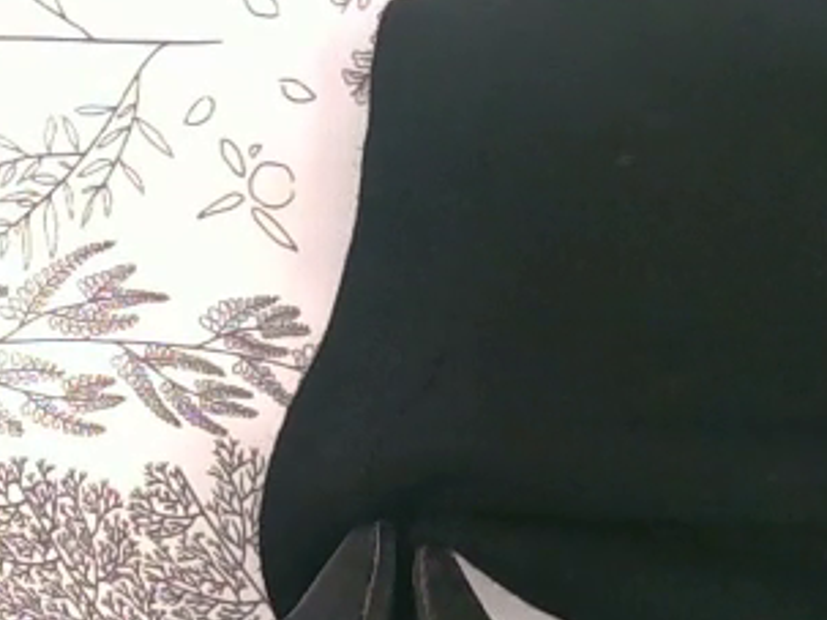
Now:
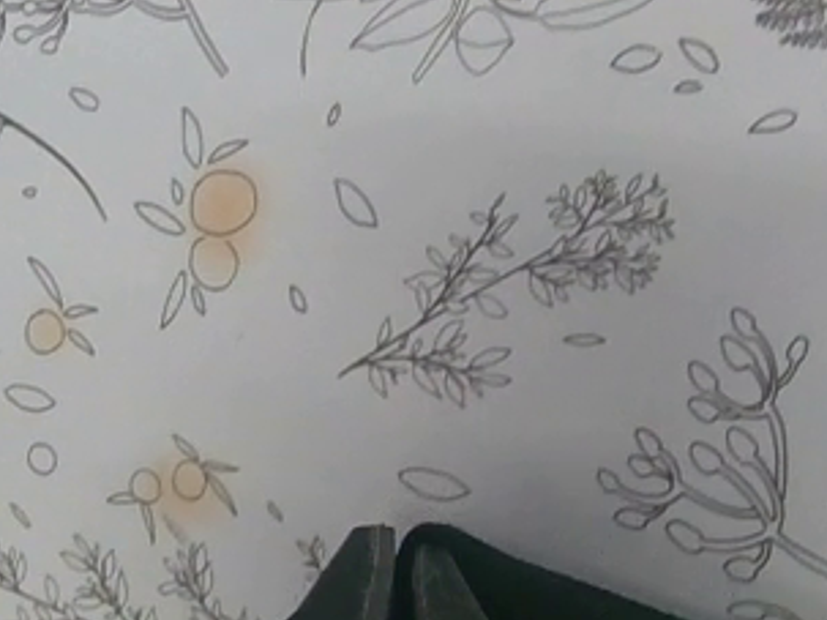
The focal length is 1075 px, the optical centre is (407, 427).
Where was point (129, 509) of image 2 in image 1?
out of view
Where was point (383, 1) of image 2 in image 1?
out of view
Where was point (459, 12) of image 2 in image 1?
out of view
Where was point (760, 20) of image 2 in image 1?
out of view
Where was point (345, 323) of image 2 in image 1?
out of view
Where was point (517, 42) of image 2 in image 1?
out of view
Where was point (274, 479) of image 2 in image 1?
out of view
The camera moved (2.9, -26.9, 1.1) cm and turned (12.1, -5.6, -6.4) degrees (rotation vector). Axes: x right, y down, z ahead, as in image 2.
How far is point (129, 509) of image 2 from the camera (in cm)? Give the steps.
In image 1: out of view, so can't triangulate
Estimated depth ≈ 18.4 cm
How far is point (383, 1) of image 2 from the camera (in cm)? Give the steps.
In image 1: out of view, so can't triangulate
Estimated depth ≈ 16.6 cm
